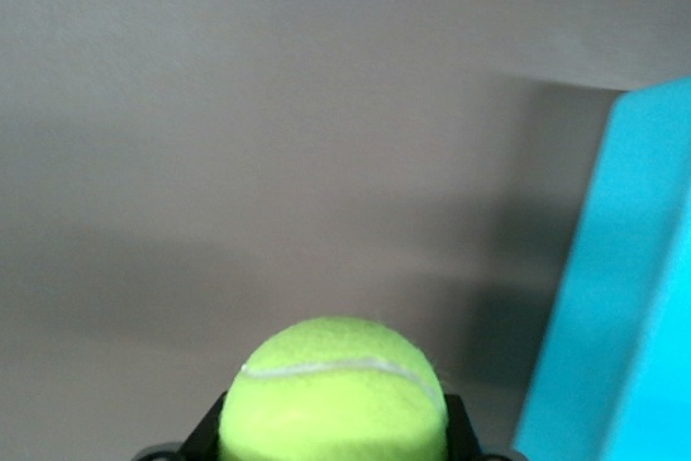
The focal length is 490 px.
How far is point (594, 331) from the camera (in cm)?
25.4
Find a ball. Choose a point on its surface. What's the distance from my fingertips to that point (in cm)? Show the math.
Where the fingertips would meet: at (344, 416), depth ≈ 16.4 cm
Ball: at (333, 418), depth ≈ 11.7 cm
Ahead = object depth − fingertip depth = 11.7 − 16.4 = -4.7 cm
Right of the fingertips ≈ 0.0 cm
Down from the fingertips ≈ -1.6 cm
Straight-line distance = √(ahead² + right² + down²) = √((-4.7)² + 0.0² + (-1.6)²) = 5.0 cm
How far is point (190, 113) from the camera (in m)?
0.267
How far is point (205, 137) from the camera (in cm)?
27.1
